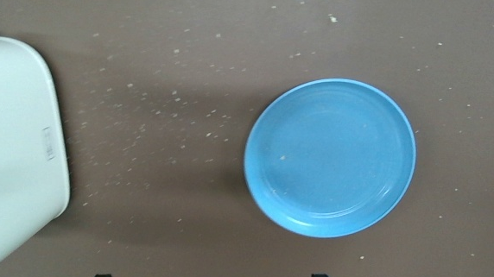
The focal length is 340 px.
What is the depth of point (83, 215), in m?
0.46
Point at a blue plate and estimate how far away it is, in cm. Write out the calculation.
Location: (330, 153)
Endpoints: (244, 158), (414, 158)
Size in pixels = 414 - 244 = 170 px
True size ≈ 19.8 cm
Depth = focal length · true size / size in pixels = 340 · 19.8 / 170 = 39.6 cm
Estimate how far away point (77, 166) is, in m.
0.44
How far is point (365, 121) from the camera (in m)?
0.39
